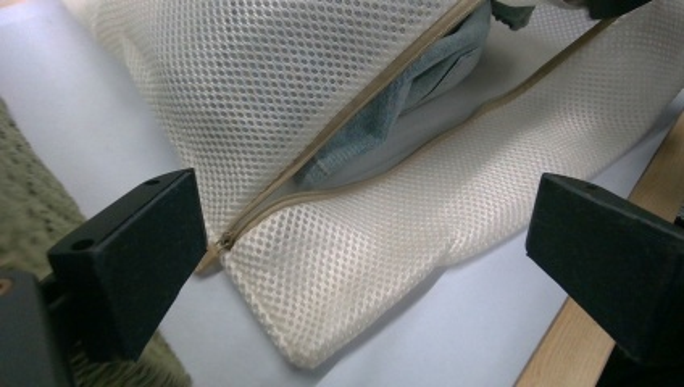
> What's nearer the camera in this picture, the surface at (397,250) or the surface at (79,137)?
The surface at (397,250).
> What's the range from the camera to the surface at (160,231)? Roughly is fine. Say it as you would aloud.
Seven centimetres.
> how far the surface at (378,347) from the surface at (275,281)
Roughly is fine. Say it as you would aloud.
Six centimetres.
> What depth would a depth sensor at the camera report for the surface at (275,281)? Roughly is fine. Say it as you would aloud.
Seventeen centimetres.
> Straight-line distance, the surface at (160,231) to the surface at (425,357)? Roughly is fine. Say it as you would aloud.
Fourteen centimetres.
